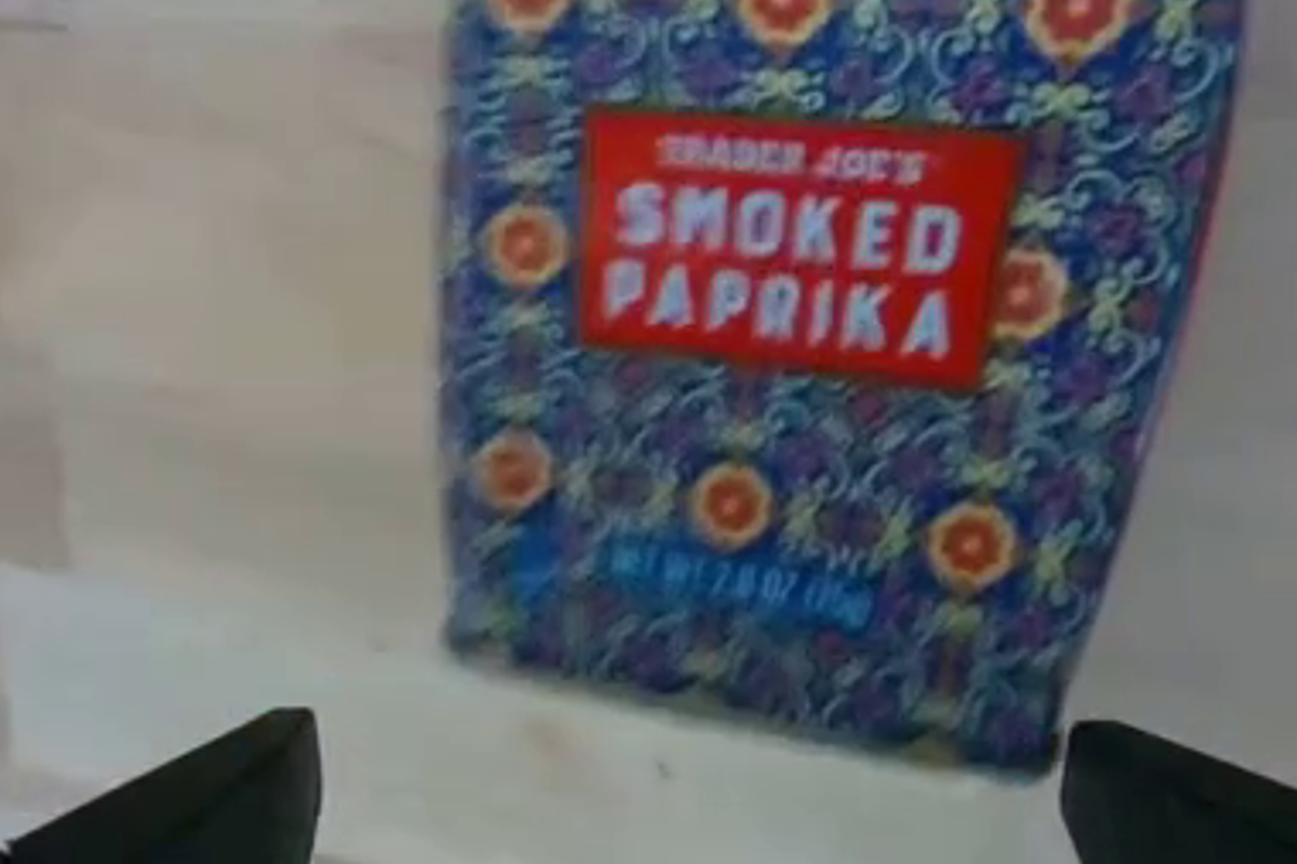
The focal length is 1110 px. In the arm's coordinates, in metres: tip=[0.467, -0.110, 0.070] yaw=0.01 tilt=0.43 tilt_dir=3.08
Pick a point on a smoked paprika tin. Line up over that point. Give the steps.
Smoked paprika tin: pixel (834, 169)
Going straight down, the gripper lands at: (705, 751)
Gap right in the picture ≈ 0.009 m
Gap up in the picture ≈ 0.055 m
Picture right, in the arm's axes = (cos(yaw), sin(yaw)) = (cos(0.01), sin(0.01)) = (1.000, 0.010)
Picture up, in the arm's axes = (-sin(yaw), cos(yaw)) = (-0.010, 1.000)
Move = gap right · picture right + gap up · picture up = 0.009 · (1.000, 0.010) + 0.055 · (-0.010, 1.000) = (0.008, 0.055) m
Goal = tip + move = (0.467, -0.110) + (0.008, 0.055) = (0.475, -0.055) m
Distance to move = √(0.008² + 0.055²) = 0.056 m
Lined up before the move (within 0.02 m)? 0.056 ≥ 0.02, so no
